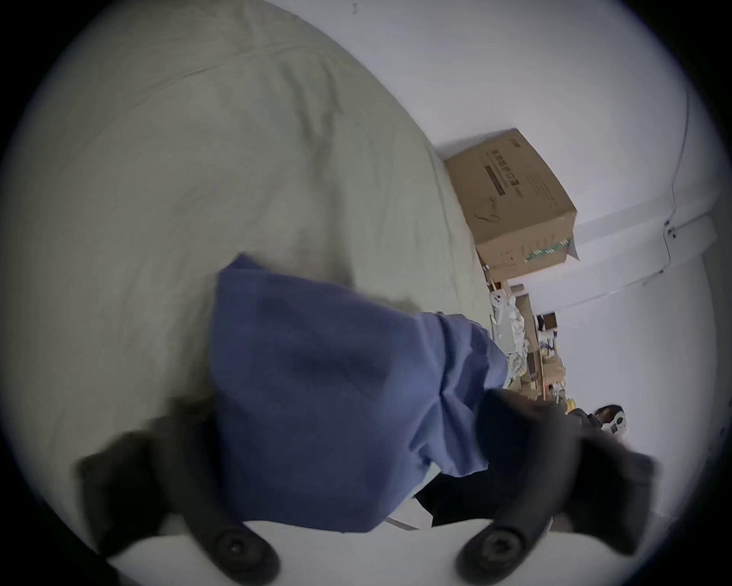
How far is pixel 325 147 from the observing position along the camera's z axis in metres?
0.181

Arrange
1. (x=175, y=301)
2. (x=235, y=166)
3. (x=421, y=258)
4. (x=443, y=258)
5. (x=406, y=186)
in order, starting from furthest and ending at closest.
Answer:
(x=443, y=258) > (x=406, y=186) > (x=421, y=258) > (x=235, y=166) > (x=175, y=301)

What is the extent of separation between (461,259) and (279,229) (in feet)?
1.571

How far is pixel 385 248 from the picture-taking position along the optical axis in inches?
8.49

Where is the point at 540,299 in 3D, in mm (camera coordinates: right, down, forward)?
(2438, 80, 2398)

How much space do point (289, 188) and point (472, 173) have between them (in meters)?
1.122

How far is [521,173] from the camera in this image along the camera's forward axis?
28.86 inches

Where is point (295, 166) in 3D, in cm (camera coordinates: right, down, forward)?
(-5.5, -9.9, 14.4)

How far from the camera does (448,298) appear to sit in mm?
337

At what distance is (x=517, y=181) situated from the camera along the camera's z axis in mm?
744

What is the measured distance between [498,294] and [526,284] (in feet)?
7.887

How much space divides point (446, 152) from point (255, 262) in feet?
4.234

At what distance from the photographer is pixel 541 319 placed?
2296 mm

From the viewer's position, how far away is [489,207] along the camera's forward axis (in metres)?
0.823

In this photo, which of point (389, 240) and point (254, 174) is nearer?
point (254, 174)

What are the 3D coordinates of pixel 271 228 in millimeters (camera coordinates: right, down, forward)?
(-57, -39, 119)

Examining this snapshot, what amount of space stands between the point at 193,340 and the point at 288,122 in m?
0.191

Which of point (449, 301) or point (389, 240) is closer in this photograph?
point (389, 240)

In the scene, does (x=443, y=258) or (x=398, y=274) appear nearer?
(x=398, y=274)

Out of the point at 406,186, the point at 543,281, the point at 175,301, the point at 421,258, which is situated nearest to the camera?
the point at 175,301

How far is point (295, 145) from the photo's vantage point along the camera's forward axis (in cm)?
15.0

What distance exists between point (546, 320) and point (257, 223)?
336.4 centimetres

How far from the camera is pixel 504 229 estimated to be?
0.759 metres
